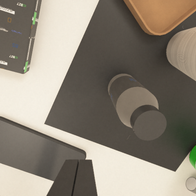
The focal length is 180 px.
Which has the lower depth value, the bottle at (x=137, y=107) or the phone at (x=26, y=148)?
bottle
checking depth order, the surface at (x=5, y=195) or the surface at (x=88, y=24) nearer the camera?
surface at (x=88, y=24)
What's the depth of the surface at (x=20, y=125) in this frame? Use centimeters.
27.2
How far apart, point to point, are the phone at (x=26, y=148) and the bottle at (x=137, y=107)? Use centimeters.
20.0
